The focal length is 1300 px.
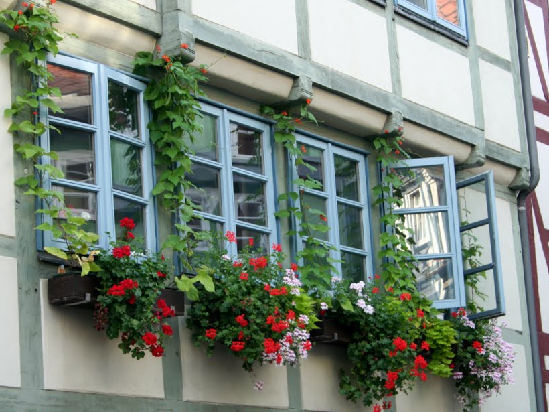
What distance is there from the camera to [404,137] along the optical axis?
10292 millimetres

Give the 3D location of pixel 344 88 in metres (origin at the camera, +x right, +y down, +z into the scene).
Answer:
(0.52, -0.87, 9.62)

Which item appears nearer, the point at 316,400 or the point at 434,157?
the point at 316,400

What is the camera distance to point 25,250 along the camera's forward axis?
7157mm

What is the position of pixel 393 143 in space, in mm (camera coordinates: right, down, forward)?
(934, -489, 10205)

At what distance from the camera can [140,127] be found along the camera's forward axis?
8135 millimetres

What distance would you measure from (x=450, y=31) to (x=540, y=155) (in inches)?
77.1

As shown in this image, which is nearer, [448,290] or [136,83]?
[136,83]

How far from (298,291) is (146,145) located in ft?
4.42

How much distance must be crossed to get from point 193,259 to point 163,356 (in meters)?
0.65

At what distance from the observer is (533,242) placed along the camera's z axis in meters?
11.9

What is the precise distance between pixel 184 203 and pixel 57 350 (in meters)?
1.43

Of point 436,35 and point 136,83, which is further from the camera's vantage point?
point 436,35

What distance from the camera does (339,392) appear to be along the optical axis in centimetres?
926

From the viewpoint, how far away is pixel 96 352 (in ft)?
24.3

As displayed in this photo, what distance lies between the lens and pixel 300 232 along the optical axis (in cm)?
913

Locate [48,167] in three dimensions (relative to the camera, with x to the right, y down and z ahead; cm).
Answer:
(-126, -21, 724)

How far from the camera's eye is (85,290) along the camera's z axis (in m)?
7.11

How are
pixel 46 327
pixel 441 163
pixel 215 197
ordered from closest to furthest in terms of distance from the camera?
pixel 46 327 < pixel 215 197 < pixel 441 163

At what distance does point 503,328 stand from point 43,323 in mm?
4964

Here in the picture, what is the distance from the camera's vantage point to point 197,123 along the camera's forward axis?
27.9 ft

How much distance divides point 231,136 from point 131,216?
130 centimetres

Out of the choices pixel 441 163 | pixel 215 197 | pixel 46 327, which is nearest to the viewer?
pixel 46 327
